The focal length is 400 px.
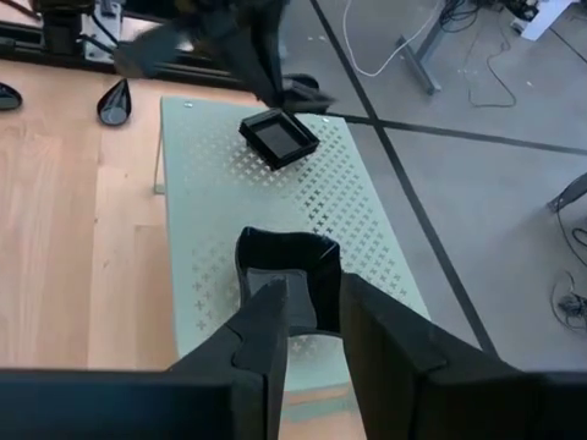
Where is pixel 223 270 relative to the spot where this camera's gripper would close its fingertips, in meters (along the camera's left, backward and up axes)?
(0.063, -0.218, -0.023)

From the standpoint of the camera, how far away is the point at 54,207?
18.51 inches

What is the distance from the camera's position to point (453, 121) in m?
2.731

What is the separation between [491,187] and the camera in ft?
7.899

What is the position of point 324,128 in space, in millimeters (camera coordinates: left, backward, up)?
(-38, -494, 112)

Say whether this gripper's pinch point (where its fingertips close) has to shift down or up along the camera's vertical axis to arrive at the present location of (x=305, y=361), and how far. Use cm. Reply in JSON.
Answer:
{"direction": "down", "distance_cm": 9.0}

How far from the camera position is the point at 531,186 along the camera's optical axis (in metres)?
2.570

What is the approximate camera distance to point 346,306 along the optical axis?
96 millimetres

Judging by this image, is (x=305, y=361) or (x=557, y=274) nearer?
(x=305, y=361)

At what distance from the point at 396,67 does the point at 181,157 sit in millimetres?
2887

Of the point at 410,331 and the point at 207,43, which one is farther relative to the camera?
the point at 207,43

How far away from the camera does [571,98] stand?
145.89 inches

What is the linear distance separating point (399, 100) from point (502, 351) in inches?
65.59

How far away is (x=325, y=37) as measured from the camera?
9.451 feet

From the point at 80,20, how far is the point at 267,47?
45.5cm

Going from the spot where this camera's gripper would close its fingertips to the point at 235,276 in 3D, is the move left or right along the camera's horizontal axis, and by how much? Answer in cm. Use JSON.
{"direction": "left", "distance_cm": 5.3}

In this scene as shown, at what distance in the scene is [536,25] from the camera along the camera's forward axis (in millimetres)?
4097

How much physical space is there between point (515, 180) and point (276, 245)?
8.660 feet

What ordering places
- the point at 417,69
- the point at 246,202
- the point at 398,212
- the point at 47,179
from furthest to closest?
the point at 417,69 → the point at 398,212 → the point at 47,179 → the point at 246,202

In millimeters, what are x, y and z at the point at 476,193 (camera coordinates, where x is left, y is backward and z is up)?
(-1043, -2324, 150)

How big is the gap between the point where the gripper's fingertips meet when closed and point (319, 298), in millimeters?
223

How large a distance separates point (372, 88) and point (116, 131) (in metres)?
2.322

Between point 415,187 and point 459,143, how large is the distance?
66.0 cm

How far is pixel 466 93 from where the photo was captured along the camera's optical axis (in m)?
3.058

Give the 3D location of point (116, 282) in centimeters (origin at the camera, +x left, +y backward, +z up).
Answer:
(20.3, -44.3, -7.2)

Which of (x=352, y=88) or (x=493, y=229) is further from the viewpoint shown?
(x=352, y=88)

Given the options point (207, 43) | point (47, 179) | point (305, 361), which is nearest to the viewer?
point (207, 43)
